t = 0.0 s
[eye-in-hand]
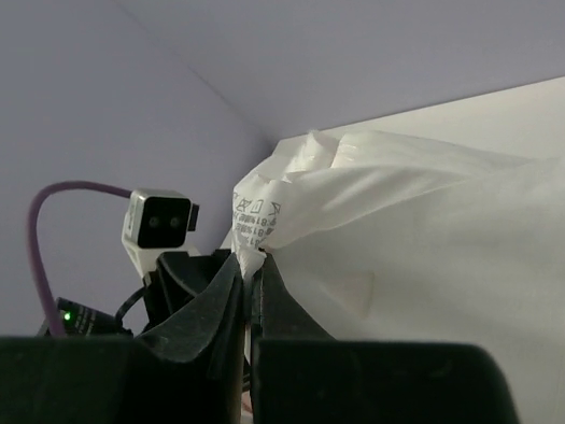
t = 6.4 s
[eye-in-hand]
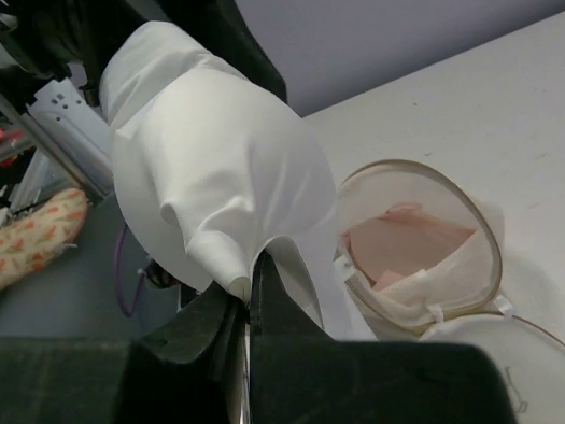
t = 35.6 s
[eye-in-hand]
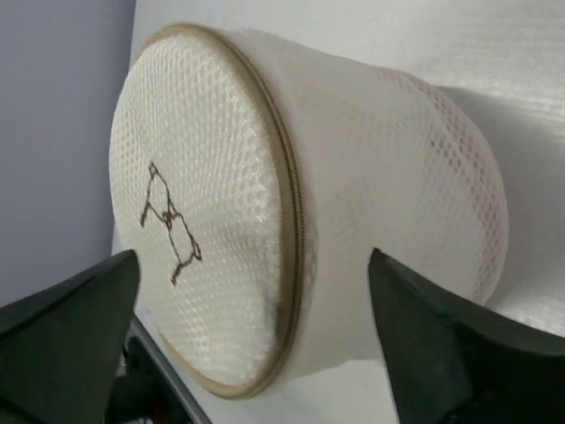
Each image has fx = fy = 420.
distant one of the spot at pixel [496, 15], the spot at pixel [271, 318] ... The spot at pixel [496, 15].
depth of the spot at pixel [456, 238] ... 20 cm.
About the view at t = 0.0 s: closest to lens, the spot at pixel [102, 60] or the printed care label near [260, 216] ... The printed care label near [260, 216].
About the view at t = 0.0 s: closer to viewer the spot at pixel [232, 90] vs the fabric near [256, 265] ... The fabric near [256, 265].
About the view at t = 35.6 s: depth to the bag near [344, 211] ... 15 cm.
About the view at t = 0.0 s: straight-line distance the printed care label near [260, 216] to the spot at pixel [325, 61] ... 65 cm.
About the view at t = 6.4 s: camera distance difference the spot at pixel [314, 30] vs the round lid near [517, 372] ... 36 cm.
